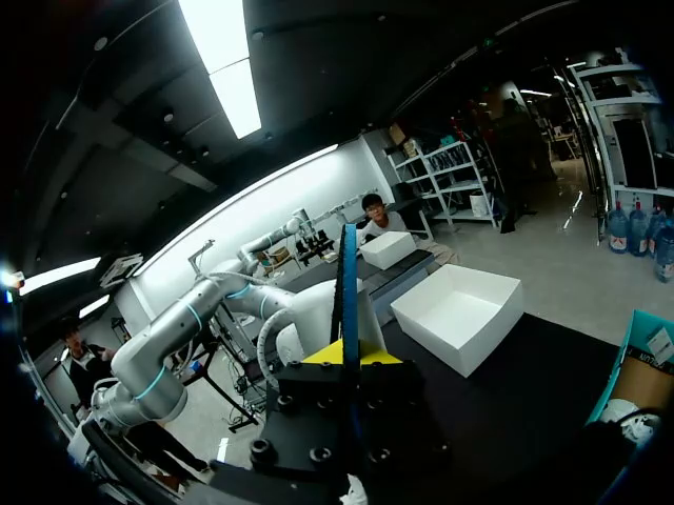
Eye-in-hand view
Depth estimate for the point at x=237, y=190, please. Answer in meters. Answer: 4.050 meters
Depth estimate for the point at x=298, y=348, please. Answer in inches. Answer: 11.0 inches
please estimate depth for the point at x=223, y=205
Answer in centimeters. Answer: 397.2 centimeters
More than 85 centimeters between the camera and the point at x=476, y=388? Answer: nope
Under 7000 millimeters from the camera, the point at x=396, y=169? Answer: yep
